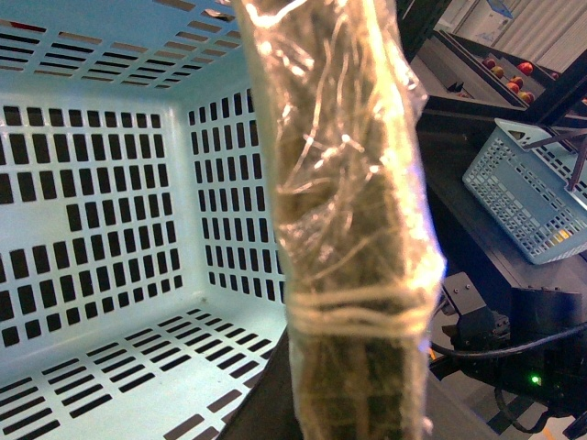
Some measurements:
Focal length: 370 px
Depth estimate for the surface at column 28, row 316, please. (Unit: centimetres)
26.7
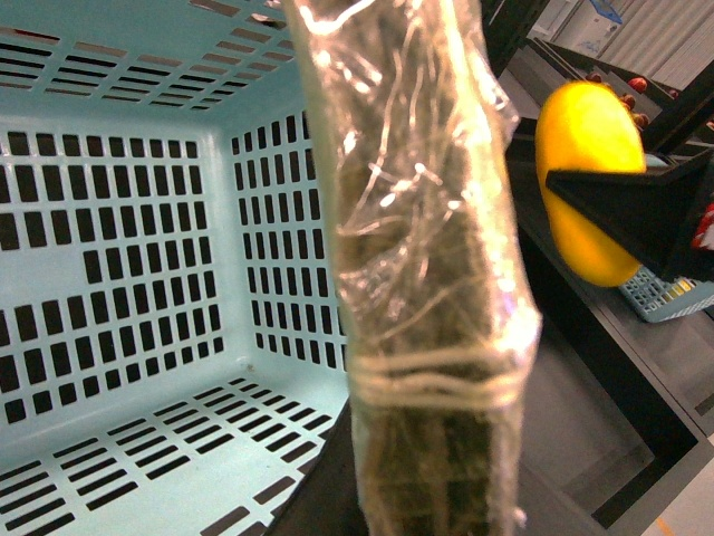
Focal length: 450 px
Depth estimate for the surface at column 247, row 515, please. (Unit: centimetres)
21.7
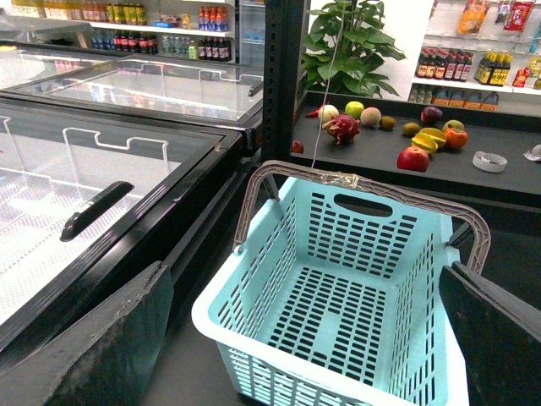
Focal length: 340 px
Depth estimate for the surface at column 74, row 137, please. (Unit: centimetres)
98.5
